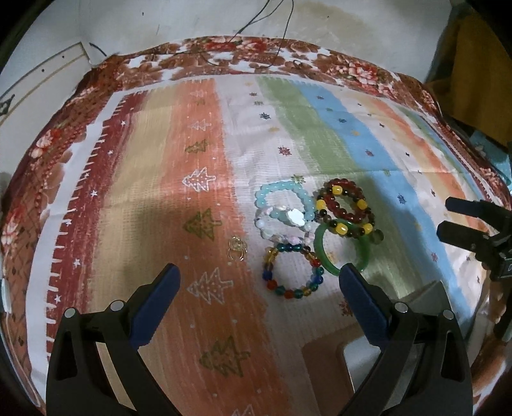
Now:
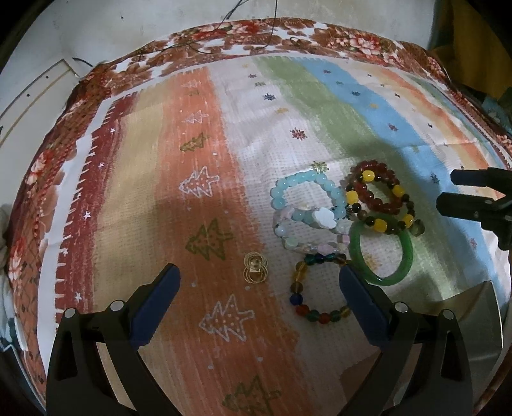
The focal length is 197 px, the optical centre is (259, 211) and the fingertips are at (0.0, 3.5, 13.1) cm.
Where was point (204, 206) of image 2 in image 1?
[201, 198]
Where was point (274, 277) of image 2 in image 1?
[252, 257]
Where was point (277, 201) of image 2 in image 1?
[260, 201]
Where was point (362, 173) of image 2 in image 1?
[332, 187]
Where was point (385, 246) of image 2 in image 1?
[345, 246]
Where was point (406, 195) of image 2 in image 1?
[368, 208]
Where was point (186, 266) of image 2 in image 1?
[181, 242]
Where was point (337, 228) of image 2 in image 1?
[305, 226]
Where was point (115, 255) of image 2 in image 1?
[119, 229]
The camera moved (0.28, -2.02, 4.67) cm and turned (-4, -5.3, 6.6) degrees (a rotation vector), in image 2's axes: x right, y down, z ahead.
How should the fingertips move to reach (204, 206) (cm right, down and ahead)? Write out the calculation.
Same point in image 1: (201, 198)
Lens distortion: small
With the camera's turn undone = (201, 198) rotated by (4, 5.3, -6.6) degrees = (218, 190)
Parallax in y = 190 - 206 = -16 px
Pixels from centre = 190 - 211 = -21 px
Depth = (focal length * move down - pixels from centre * move ahead) / parallax = (197 * (-2.02) - (-21) * 4.67) / (-16) = (-397.94 - (-98.07)) / (-16) = -299.87 / (-16) = 18.7 cm
Right of the camera ≈ -5.4 cm
Down from the camera ≈ -0.5 cm
Offset = (right, down, depth) - fingertips = (-5.4, -0.5, 18.7) - (0.0, 3.5, 13.1) = (-5.4, -4.0, 5.6) cm
Between the fingers? no
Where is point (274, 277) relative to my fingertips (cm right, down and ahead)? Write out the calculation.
Same point in image 1: (252, 257)
Lens distortion: small
With the camera's turn undone = (252, 257) rotated by (4, 5.3, -6.6) degrees = (275, 242)
Parallax in y = 242 - 277 = -35 px
Pixels from centre = 242 - 211 = 31 px
Depth = (focal length * move down - pixels from centre * move ahead) / parallax = (197 * (-2.02) - 31 * 4.67) / (-35) = (-397.94 - 144.77) / (-35) = -542.71 / (-35) = 15.5 cm
Right of the camera ≈ 1.3 cm
Down from the camera ≈ 5.4 cm
Offset = (right, down, depth) - fingertips = (1.3, 5.4, 15.5) - (0.0, 3.5, 13.1) = (1.3, 1.9, 2.4) cm
Between the fingers? no
